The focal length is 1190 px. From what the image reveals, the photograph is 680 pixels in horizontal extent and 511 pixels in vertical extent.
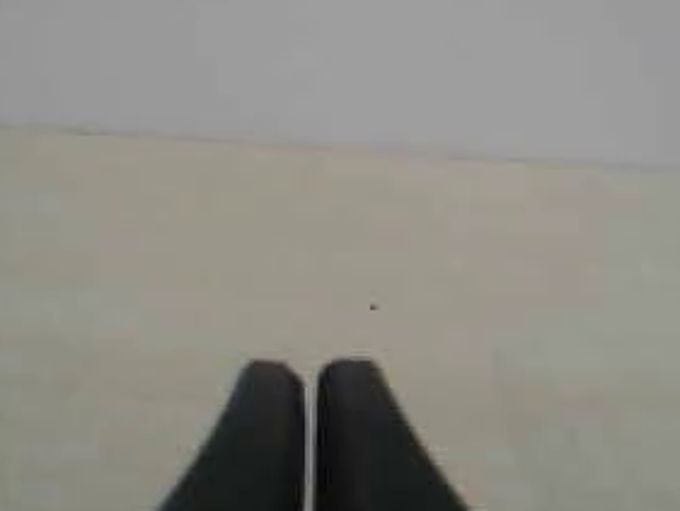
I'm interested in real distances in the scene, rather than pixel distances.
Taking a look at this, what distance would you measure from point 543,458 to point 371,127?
28.4cm

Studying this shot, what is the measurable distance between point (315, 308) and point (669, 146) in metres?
0.280

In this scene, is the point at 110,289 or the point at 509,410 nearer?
the point at 509,410

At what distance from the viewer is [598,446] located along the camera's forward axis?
482 millimetres

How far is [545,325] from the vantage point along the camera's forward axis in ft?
1.836

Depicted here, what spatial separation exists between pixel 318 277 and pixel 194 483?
0.484m

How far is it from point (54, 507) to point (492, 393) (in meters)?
0.185

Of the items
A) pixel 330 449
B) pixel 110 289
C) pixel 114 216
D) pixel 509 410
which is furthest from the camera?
pixel 114 216

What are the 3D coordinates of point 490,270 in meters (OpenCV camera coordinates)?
(0.075, 0.007, 0.601)

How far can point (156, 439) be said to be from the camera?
1.500 ft

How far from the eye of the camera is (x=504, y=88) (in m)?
0.690

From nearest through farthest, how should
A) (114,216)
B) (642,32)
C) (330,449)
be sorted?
1. (330,449)
2. (114,216)
3. (642,32)

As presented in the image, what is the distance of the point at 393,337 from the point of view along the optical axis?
0.536 metres

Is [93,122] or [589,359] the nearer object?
[589,359]

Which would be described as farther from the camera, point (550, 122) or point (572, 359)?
point (550, 122)

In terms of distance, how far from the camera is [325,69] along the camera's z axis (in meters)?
0.680

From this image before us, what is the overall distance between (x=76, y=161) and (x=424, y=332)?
24.1 cm

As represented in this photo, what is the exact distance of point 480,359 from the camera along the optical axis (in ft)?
1.730

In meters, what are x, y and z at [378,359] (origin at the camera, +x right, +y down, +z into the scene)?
(0.017, 0.044, 0.520)

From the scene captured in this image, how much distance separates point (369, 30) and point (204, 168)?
0.122 metres

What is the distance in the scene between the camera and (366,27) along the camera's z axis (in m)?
0.666

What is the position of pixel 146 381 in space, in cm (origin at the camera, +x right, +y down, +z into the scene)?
(-7.8, 5.0, 48.8)

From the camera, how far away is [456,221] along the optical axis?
0.643 metres
